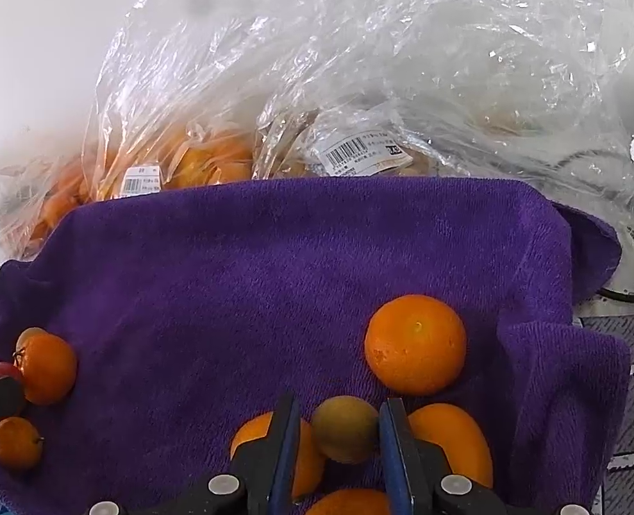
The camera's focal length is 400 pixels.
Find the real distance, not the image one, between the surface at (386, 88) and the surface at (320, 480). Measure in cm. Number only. 22.9
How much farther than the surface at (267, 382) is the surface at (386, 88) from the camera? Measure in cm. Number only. 7.4
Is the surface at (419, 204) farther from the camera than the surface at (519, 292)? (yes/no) yes
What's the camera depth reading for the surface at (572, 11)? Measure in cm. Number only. 16.7
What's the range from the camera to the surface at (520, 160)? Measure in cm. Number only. 21.0
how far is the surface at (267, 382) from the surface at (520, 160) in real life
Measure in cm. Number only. 18.8
